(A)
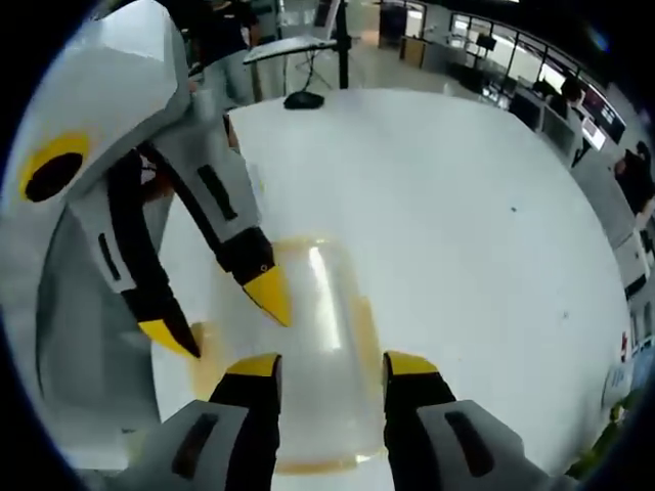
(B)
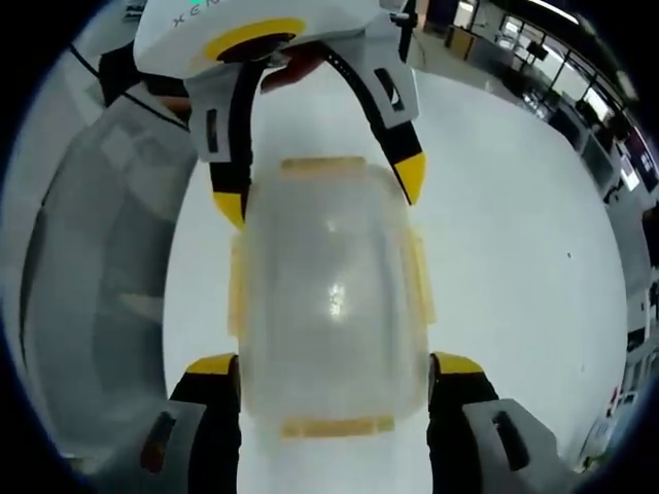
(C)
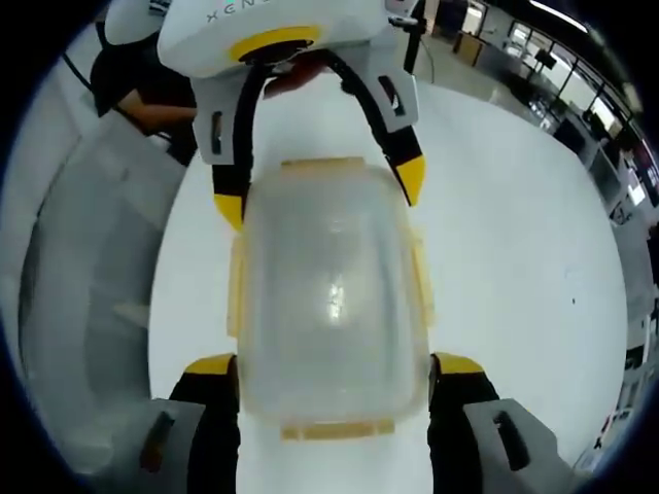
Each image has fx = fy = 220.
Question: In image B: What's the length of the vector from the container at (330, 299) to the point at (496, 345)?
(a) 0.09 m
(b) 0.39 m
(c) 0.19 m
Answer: c

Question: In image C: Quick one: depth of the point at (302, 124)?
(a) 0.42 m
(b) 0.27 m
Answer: b

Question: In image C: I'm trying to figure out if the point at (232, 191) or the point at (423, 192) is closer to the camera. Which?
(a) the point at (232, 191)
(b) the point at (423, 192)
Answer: a

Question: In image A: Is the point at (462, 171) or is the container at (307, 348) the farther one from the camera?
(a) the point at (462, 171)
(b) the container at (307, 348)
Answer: a

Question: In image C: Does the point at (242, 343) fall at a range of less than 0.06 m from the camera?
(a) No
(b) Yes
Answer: a

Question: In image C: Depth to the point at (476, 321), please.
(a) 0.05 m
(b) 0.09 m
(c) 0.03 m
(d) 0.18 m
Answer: d

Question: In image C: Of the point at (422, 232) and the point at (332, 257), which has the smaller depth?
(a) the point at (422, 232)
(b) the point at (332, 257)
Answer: b

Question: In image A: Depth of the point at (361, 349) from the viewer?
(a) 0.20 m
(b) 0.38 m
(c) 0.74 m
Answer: a

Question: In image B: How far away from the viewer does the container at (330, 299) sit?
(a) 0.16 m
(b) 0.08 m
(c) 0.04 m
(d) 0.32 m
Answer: a

